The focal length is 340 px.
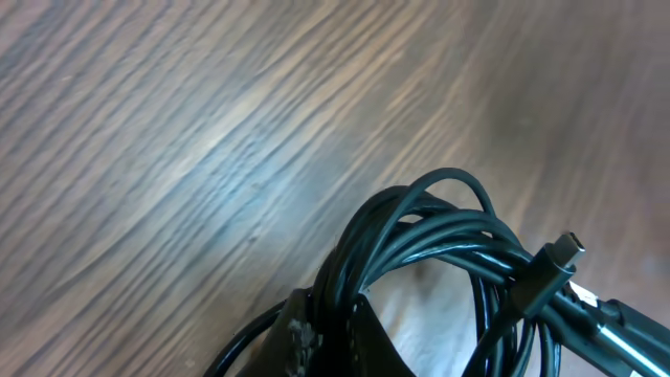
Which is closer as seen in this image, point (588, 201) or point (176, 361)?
point (176, 361)

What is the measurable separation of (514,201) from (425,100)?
81mm

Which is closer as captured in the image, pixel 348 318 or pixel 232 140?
pixel 348 318

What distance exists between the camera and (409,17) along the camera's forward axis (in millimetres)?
210

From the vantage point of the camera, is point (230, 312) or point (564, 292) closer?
point (564, 292)

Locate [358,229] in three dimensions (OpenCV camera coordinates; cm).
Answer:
(0.7, 1.2, 10.1)

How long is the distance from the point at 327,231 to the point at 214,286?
61mm

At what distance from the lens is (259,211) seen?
172 millimetres

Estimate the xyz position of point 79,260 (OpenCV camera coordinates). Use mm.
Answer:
(-117, 32, 153)

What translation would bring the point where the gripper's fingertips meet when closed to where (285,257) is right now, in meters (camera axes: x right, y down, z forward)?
(-0.024, 0.000, 0.076)

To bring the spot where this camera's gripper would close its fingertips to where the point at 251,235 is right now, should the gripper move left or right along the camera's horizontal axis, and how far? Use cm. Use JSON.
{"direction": "left", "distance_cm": 4.1}

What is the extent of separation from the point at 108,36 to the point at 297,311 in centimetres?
17.8

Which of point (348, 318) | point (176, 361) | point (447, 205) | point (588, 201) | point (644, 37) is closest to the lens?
point (348, 318)

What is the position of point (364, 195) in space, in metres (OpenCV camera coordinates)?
(0.016, 0.003, 0.184)

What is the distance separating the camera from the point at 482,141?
205mm

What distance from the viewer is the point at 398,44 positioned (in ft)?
0.67

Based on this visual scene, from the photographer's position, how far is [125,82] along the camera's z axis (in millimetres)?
170

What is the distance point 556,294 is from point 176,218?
0.16m

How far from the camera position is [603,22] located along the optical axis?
0.24 meters

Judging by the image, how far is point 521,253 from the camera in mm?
111

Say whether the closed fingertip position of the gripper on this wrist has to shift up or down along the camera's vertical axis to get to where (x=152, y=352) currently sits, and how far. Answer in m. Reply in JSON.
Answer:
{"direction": "down", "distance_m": 0.040}

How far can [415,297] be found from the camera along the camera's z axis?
7.10 inches

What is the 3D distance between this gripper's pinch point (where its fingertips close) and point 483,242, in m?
0.05

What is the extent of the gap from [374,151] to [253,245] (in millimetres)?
82

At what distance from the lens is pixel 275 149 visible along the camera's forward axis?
0.588ft

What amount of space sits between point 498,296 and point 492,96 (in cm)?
13.9

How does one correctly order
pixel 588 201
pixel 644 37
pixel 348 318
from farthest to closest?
pixel 644 37, pixel 588 201, pixel 348 318
